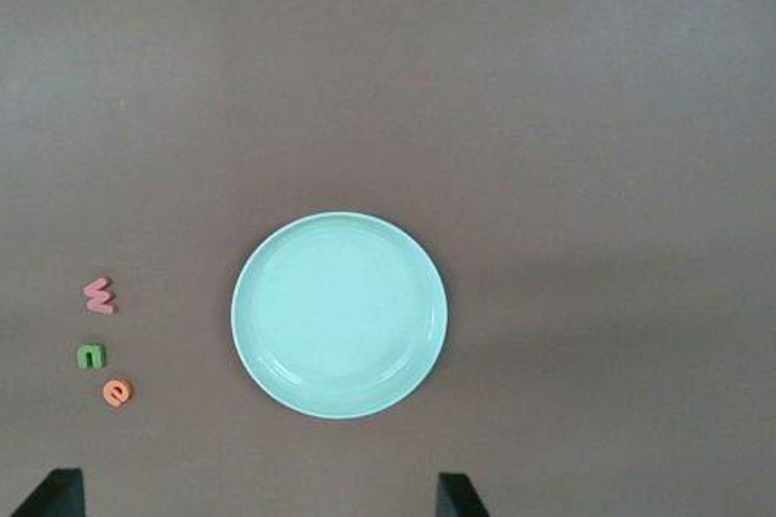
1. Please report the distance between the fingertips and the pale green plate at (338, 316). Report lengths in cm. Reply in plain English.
41.0 cm in a straight line.
